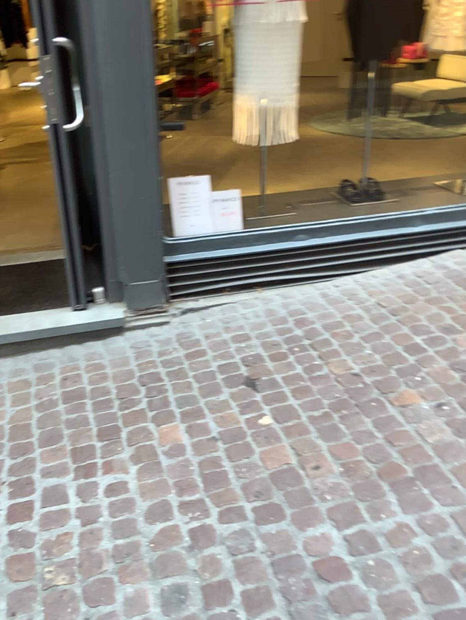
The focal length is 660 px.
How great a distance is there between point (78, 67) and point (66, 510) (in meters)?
1.84

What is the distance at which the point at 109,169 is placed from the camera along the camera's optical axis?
2.95 metres

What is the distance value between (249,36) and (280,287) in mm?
1268

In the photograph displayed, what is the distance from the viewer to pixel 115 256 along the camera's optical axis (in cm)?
313

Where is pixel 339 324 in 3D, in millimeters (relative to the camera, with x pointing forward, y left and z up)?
(3088, -496, -70)

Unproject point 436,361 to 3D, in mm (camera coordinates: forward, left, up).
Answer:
(2724, -829, -213)

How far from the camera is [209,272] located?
3.42 metres

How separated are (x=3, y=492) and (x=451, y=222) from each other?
9.14ft

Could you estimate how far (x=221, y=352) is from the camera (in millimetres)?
2964

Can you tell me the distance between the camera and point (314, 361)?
283cm

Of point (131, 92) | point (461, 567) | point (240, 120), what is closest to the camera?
point (461, 567)

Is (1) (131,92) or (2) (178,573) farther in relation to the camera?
(1) (131,92)

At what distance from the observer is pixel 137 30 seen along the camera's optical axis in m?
2.74

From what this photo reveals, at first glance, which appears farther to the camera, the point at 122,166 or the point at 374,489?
the point at 122,166

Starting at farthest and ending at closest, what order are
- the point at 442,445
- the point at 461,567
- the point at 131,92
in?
1. the point at 131,92
2. the point at 442,445
3. the point at 461,567

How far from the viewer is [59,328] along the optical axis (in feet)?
10.3

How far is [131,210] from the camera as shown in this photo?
10.00 feet

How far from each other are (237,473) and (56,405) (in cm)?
87

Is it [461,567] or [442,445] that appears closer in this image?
[461,567]

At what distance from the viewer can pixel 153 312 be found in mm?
3288

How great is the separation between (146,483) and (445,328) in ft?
4.95

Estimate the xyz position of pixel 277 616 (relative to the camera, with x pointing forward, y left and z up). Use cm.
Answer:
(175, -12, -81)

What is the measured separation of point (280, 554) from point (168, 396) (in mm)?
933
